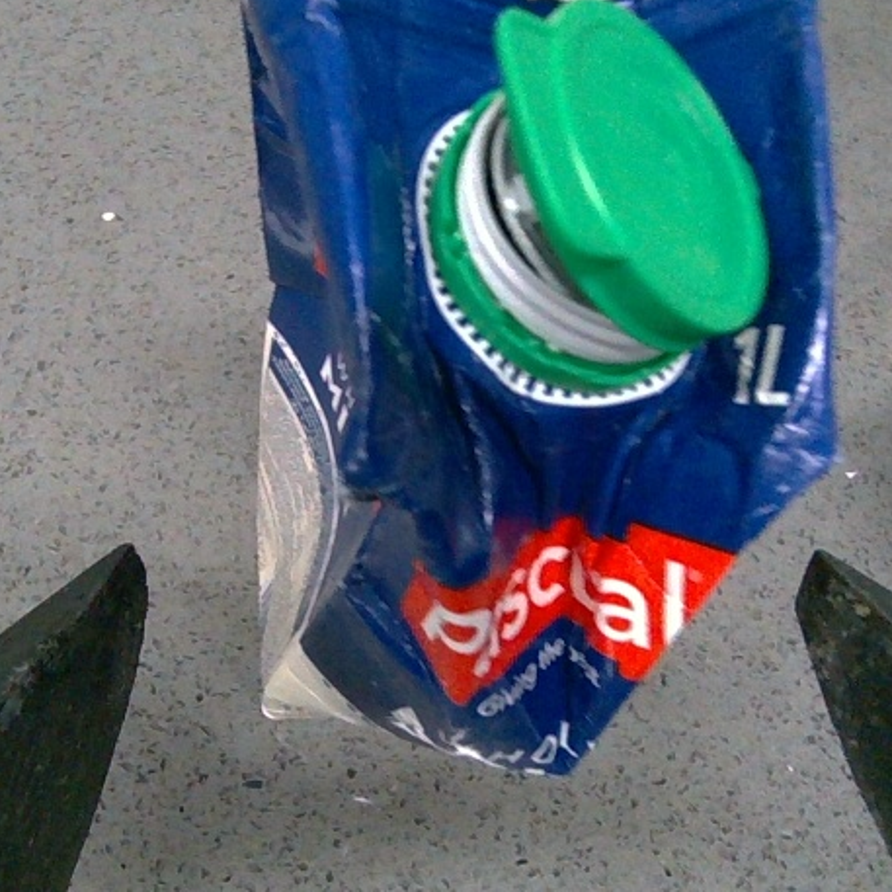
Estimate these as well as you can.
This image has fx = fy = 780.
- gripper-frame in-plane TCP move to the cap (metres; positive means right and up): (0.008, 0.055)
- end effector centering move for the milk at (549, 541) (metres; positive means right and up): (0.007, 0.012)
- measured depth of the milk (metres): 0.089
